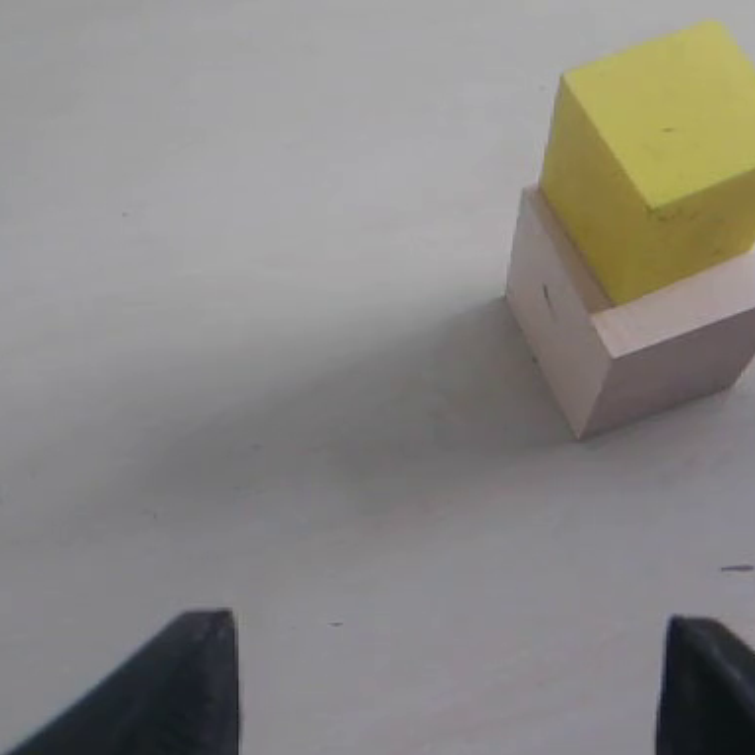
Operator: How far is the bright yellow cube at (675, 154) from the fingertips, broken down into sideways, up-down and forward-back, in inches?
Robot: right 2.7 inches / up 1.8 inches / forward 8.5 inches
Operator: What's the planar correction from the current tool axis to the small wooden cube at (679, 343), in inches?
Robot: right 3.3 inches / down 1.0 inches
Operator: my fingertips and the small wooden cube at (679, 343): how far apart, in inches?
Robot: ~10.3 inches
